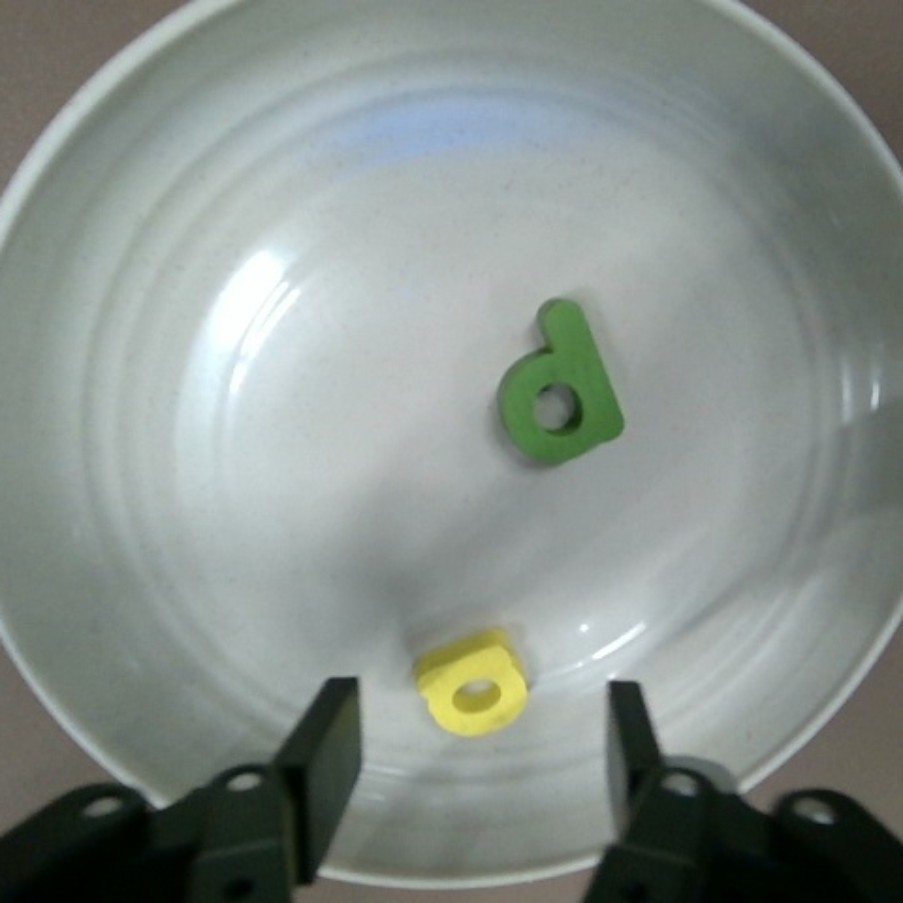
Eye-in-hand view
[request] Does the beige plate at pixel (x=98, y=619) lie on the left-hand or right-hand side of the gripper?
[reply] left
